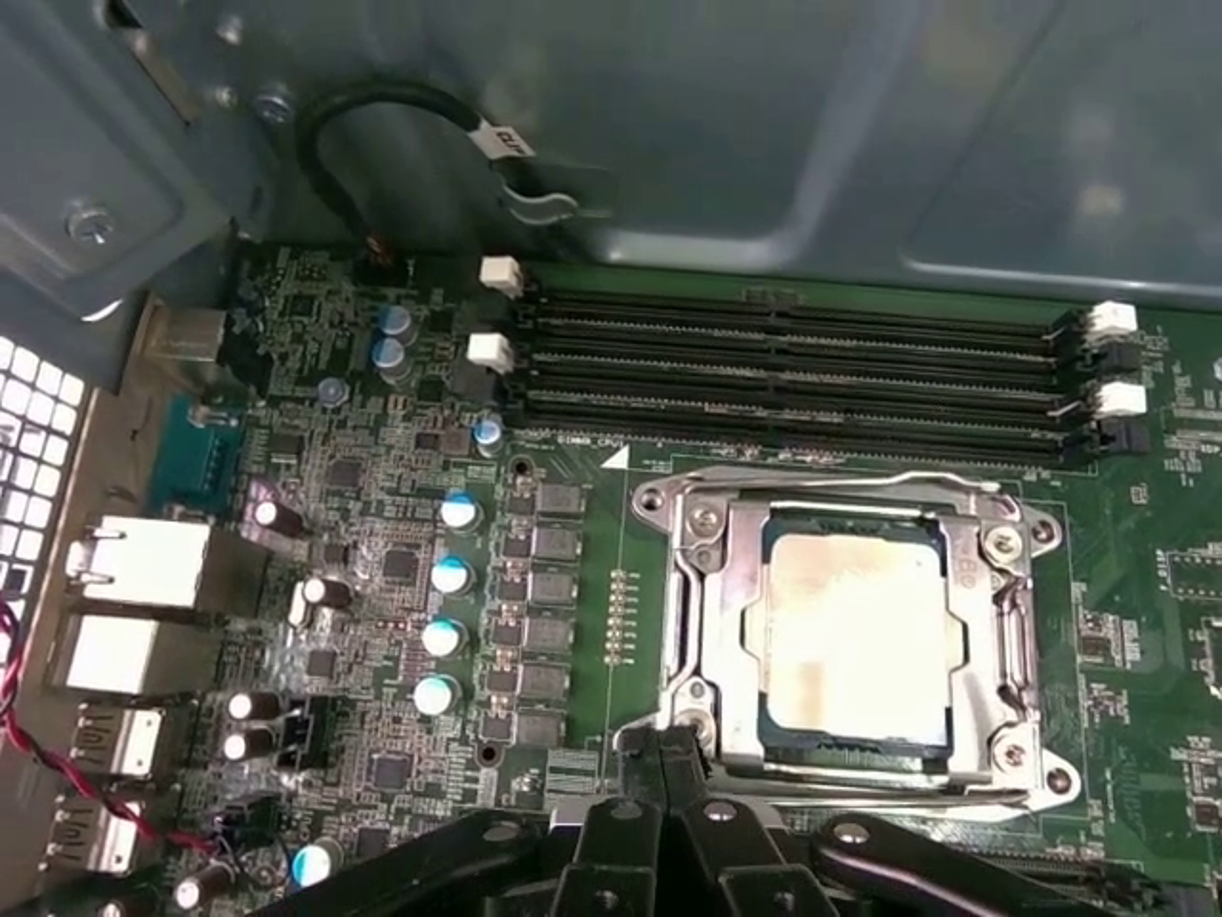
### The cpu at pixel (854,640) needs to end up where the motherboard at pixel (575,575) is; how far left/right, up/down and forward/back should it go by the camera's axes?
left by 6.2 centimetres, up by 1.3 centimetres and forward by 1.0 centimetres

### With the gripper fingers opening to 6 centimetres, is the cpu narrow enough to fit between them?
yes

